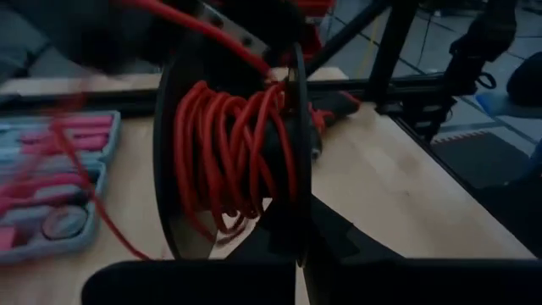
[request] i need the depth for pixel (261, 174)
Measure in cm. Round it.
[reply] Somewhere near 9 centimeters.
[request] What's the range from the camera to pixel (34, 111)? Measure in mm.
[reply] I'd say 457 millimeters.
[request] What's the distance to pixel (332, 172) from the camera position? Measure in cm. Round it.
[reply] That's 42 centimeters.
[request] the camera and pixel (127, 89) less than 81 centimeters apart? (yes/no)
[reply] yes
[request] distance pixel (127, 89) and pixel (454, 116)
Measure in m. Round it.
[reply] About 2.37 meters.
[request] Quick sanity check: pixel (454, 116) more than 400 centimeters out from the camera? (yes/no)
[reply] no
